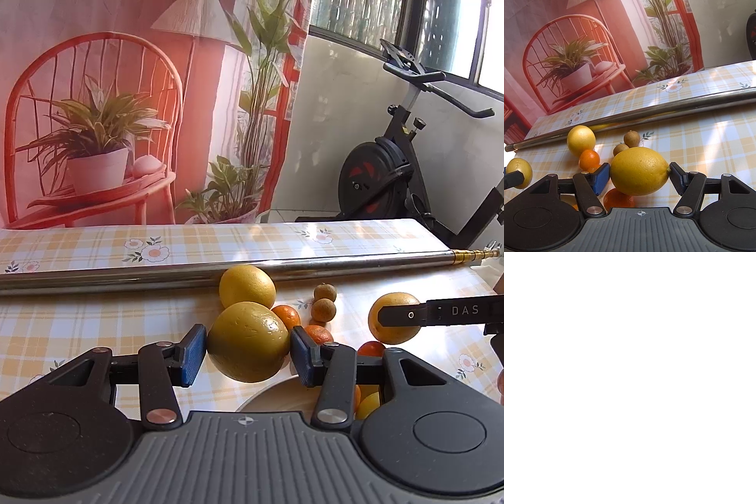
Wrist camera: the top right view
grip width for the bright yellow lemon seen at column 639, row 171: 5.1 centimeters
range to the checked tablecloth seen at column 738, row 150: 17.1 centimeters
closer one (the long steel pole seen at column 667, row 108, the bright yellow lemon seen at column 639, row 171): the bright yellow lemon
